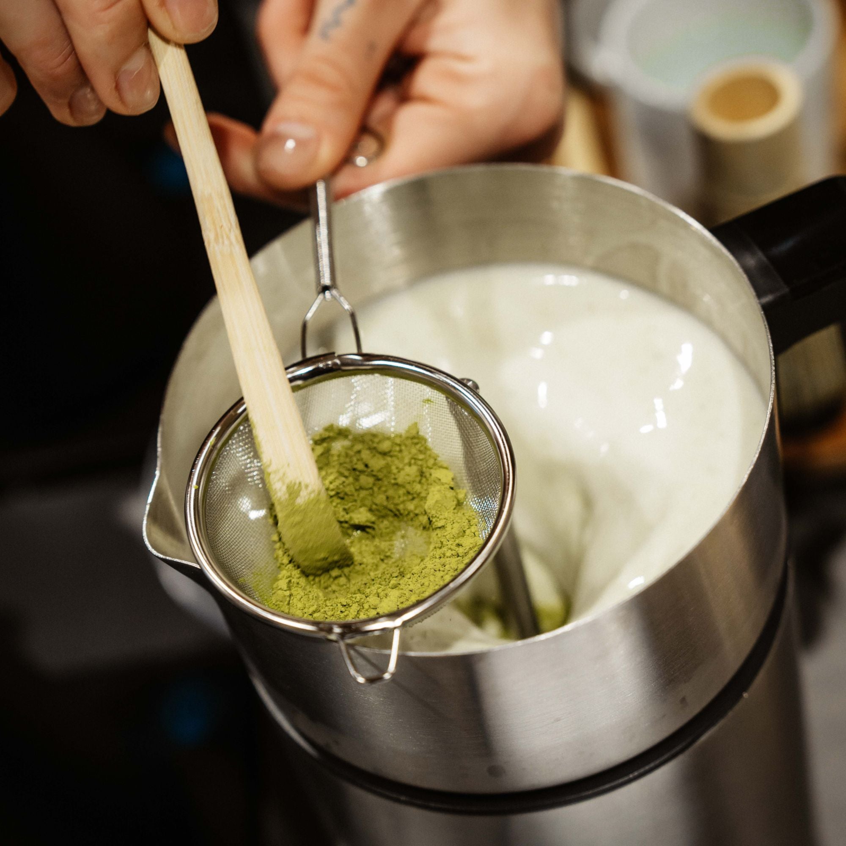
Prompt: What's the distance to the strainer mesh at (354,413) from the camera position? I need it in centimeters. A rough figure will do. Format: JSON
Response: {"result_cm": 38}

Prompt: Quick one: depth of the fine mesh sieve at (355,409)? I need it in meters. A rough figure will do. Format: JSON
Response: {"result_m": 0.38}

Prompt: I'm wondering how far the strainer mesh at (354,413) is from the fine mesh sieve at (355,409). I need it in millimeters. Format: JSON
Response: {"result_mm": 1}

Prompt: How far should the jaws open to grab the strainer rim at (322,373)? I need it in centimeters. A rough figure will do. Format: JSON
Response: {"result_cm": 7}

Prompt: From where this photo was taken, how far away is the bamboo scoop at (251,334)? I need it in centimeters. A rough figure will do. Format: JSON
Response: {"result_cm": 34}

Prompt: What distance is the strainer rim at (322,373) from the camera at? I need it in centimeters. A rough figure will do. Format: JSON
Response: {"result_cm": 37}

